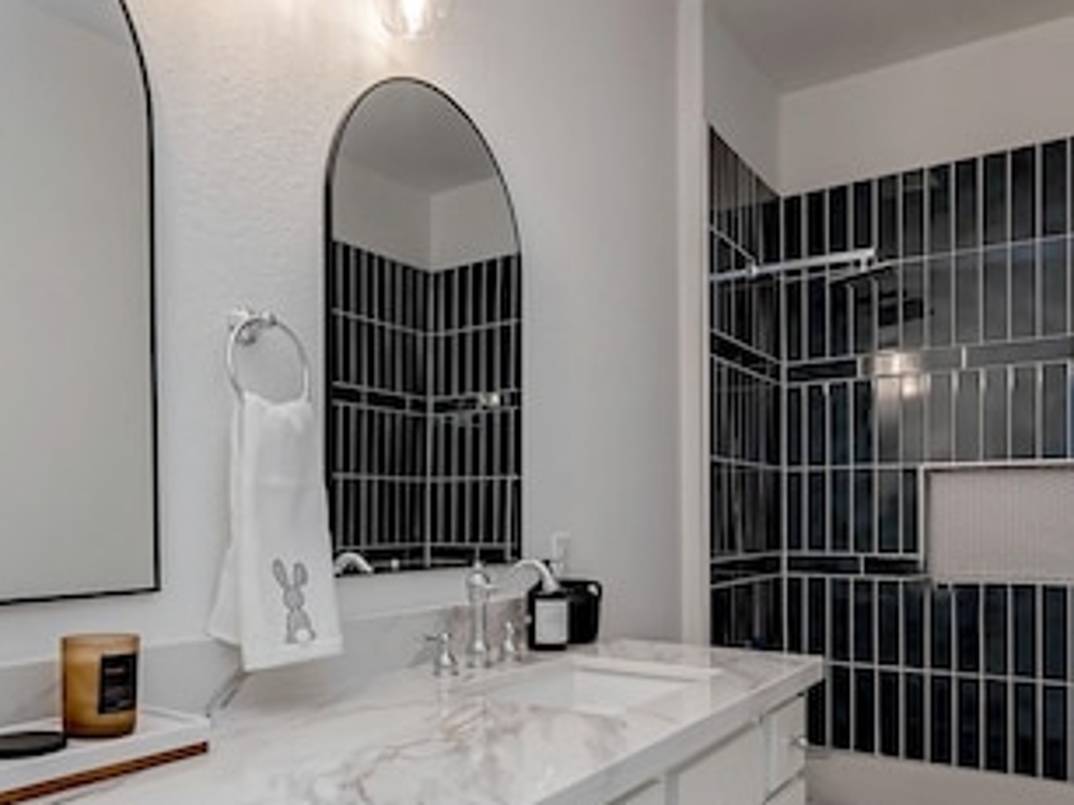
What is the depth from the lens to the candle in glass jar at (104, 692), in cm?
100.1
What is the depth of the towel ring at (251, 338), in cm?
134.0
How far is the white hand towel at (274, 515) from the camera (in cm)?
129.9
